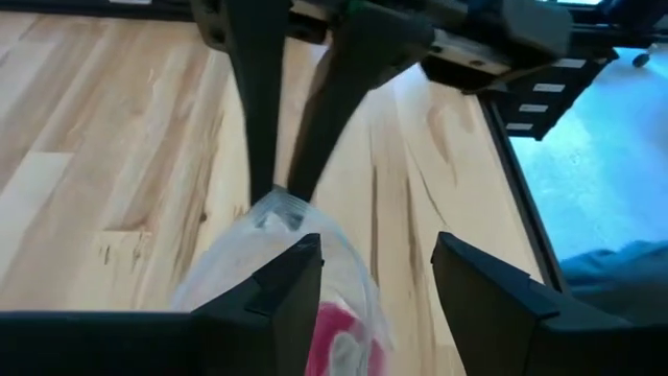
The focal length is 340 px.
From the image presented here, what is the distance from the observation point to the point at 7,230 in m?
0.26

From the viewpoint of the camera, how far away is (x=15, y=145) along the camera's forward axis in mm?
310

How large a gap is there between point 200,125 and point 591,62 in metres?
0.54

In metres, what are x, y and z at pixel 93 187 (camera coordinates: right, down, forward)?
(-0.212, -0.004, 0.292)

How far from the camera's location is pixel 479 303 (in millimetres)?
74

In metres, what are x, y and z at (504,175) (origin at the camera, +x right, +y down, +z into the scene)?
(0.166, -0.015, 0.333)

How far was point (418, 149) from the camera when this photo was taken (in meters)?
0.34

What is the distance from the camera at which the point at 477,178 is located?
32.9cm

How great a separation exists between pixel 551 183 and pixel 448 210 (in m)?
1.22

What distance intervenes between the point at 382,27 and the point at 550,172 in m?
1.47

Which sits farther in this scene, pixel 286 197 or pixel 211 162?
pixel 211 162

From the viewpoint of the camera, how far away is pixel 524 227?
0.989 feet

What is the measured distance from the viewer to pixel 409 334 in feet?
0.80

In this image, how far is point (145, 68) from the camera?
1.255ft

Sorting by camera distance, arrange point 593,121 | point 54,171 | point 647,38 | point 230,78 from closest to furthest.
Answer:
1. point 54,171
2. point 230,78
3. point 647,38
4. point 593,121

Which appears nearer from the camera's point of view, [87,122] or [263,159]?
[263,159]

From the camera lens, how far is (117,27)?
420 millimetres

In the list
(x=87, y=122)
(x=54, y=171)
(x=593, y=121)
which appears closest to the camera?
(x=54, y=171)

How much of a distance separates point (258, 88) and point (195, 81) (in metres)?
0.31

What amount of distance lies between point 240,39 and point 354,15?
0.115 ft

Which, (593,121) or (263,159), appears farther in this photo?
(593,121)

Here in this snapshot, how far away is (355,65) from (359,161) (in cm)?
22.0

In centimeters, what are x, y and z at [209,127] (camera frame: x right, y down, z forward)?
(-12.9, -6.4, 34.0)
